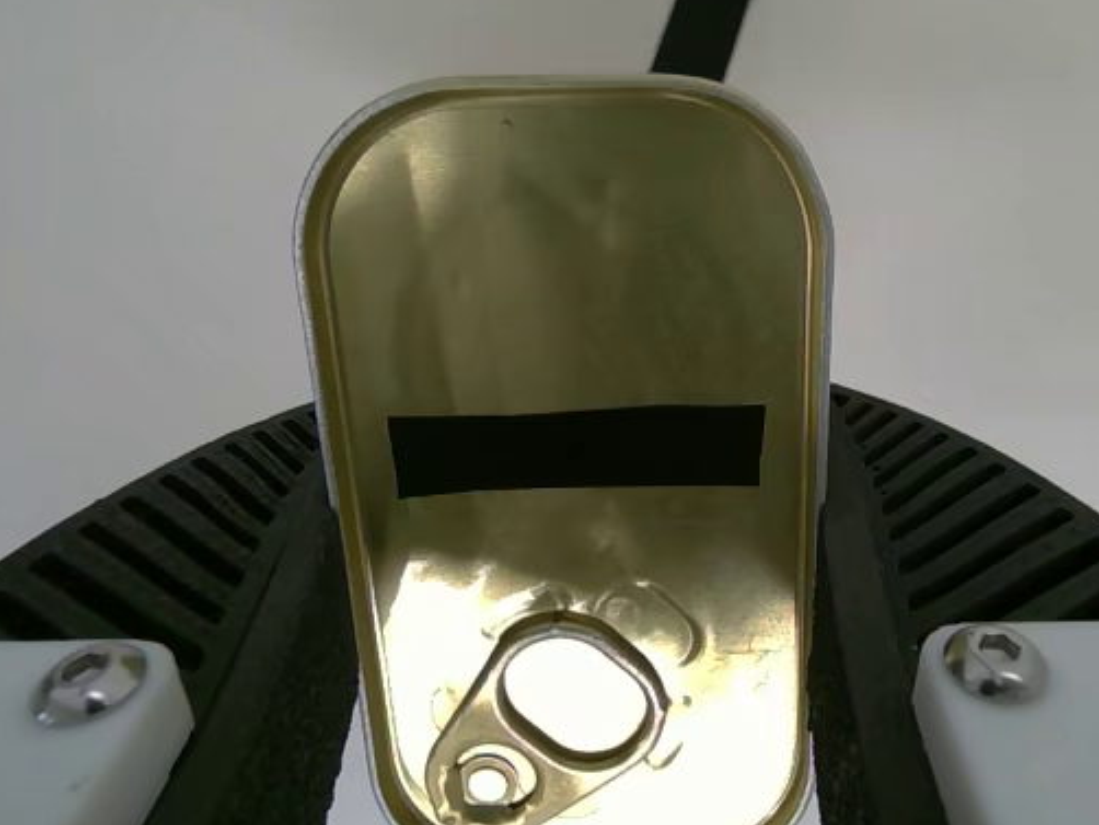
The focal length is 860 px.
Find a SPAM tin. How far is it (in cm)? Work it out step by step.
Pixel: (568, 311)
Opposite edges: (327, 478), (824, 478)
Size in the image = 824 - 327 = 497 px
Actual size ≈ 5.4 cm
Depth = focal length × actual size / size in the image = 860 × 5.4 / 497 = 9.3 cm
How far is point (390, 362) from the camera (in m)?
0.09
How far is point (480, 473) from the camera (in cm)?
9.3
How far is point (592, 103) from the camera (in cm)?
8.6
